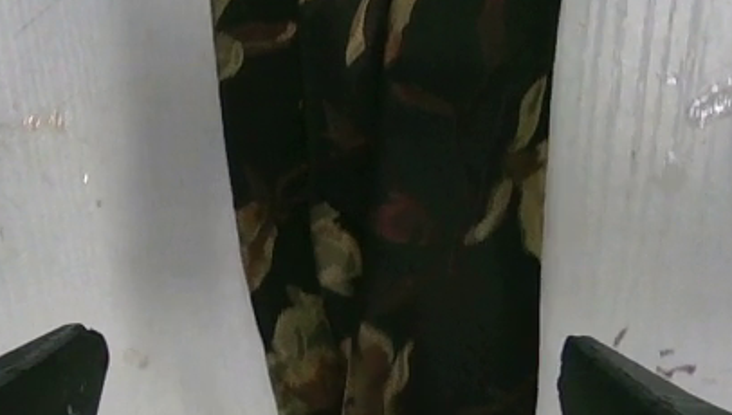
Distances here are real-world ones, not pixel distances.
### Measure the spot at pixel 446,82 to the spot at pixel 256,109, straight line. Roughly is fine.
4 centimeters

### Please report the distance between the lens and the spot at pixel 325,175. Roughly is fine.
17 centimeters

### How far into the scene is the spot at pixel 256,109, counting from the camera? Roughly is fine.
16 centimeters

